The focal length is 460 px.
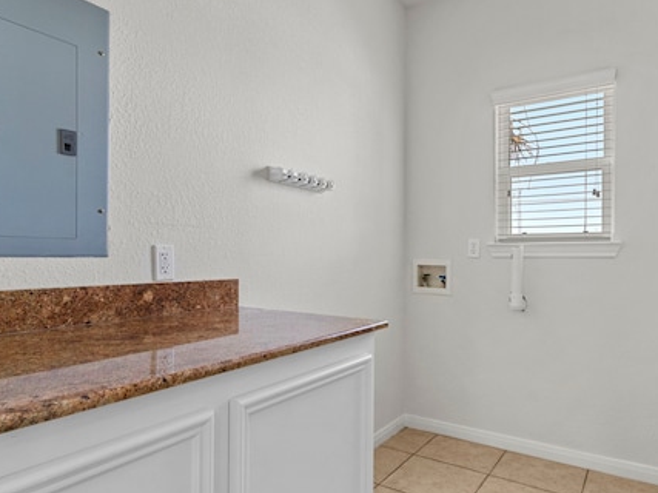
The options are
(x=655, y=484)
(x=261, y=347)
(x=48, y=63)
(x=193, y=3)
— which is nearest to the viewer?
(x=261, y=347)

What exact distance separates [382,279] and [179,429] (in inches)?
78.4

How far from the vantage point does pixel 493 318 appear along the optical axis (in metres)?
2.60

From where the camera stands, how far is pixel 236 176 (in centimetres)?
176

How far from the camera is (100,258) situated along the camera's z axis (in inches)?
52.3

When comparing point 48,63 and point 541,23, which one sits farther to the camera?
point 541,23

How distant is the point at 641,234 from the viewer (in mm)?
2214

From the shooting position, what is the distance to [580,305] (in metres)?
2.37

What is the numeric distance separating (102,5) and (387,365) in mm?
2195

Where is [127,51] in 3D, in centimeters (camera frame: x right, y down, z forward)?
(-60, -58, 140)

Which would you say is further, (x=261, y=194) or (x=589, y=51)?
(x=589, y=51)

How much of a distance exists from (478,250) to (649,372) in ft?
3.26

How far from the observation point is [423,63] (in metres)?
2.87

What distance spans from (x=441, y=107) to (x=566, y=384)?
1700 mm

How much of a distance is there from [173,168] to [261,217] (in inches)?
17.0

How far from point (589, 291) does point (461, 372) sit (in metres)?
0.83

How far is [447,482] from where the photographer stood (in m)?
2.18

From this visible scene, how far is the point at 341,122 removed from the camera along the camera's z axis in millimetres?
2354

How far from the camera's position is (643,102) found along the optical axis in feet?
7.27

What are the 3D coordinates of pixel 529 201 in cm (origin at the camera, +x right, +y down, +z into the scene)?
(109, -25, 252)

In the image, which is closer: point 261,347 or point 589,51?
point 261,347

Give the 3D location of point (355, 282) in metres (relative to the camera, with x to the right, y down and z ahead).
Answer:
(0.14, 0.19, 2.45)

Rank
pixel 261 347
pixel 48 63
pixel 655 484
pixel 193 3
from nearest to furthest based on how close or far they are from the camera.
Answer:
1. pixel 261 347
2. pixel 48 63
3. pixel 193 3
4. pixel 655 484
